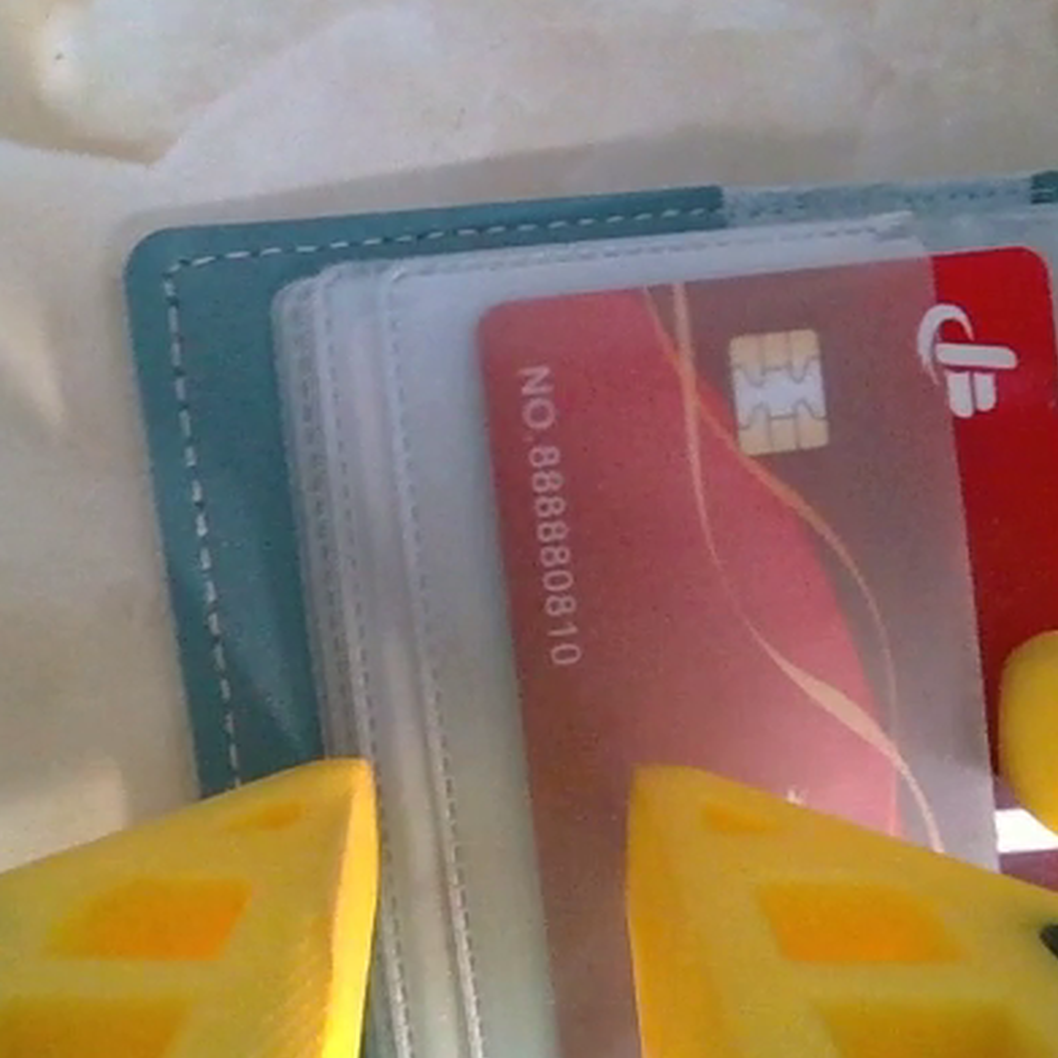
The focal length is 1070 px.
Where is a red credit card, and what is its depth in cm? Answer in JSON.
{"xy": [737, 461], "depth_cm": 9.6}
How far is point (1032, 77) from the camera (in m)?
0.149
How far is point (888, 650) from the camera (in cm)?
9.8
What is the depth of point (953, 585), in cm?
9.9
